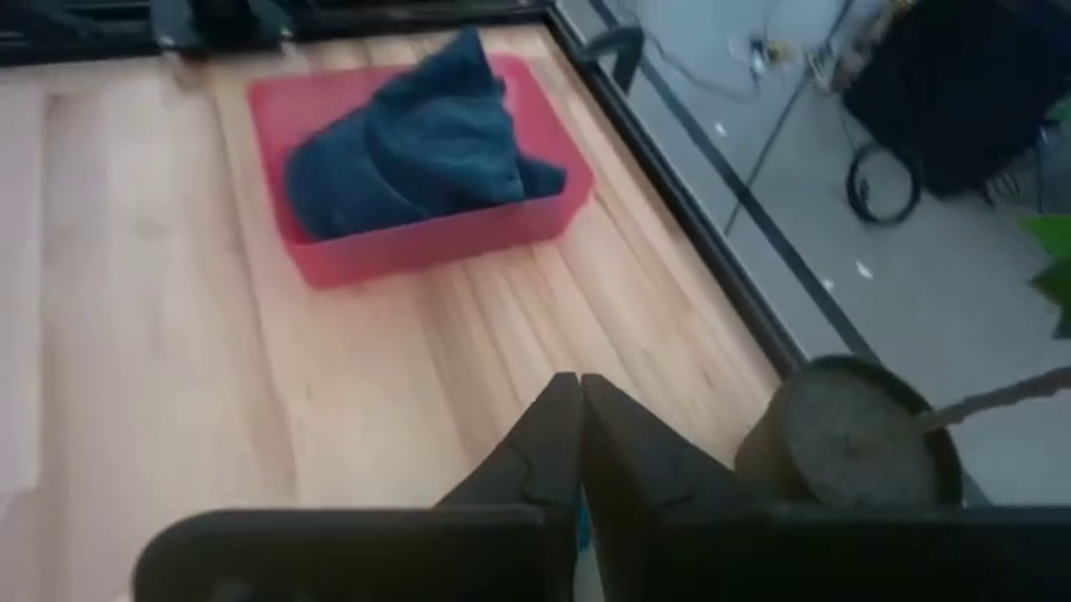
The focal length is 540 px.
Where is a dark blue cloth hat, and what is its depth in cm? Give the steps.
Pixel: (419, 142)
Edge pixels: (309, 237), (509, 112)
Size in the image = √((509 - 309)² + (237 - 112)²) = 236 px
Physical size ≈ 19.4 cm
Depth = focal length · physical size / size in the image = 540 · 19.4 / 236 = 44.4 cm
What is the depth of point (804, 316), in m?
1.64
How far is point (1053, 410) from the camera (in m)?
1.63
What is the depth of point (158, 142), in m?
0.48
